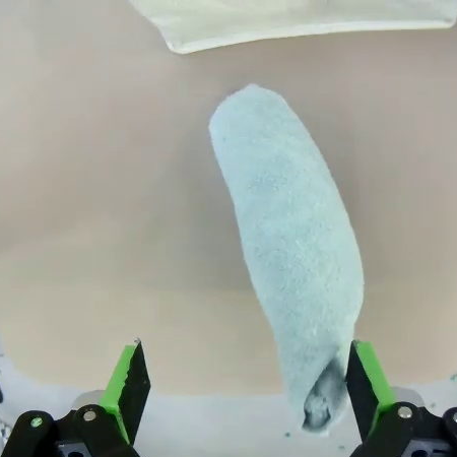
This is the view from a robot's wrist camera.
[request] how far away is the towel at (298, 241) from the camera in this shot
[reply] about 18.4cm
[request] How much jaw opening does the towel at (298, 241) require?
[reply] about 6.3cm
